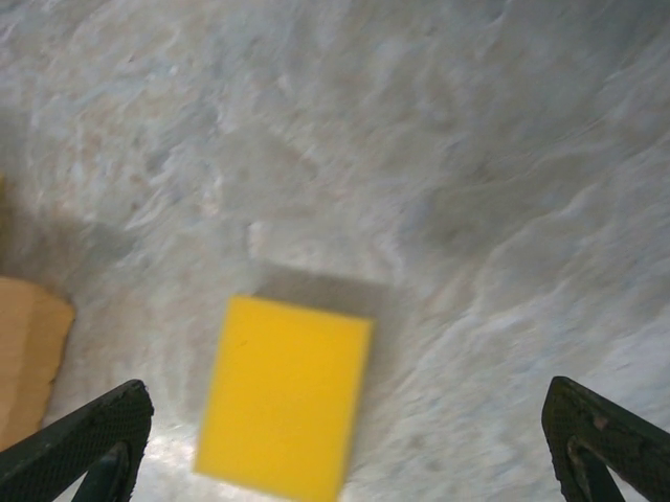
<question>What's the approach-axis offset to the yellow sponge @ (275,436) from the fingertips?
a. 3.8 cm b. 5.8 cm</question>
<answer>b</answer>
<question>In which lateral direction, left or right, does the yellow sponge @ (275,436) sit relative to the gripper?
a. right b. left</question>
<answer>b</answer>
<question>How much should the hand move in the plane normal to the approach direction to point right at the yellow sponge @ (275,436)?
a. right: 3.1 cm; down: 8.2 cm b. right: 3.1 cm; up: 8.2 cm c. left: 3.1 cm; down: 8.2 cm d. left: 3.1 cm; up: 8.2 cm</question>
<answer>c</answer>
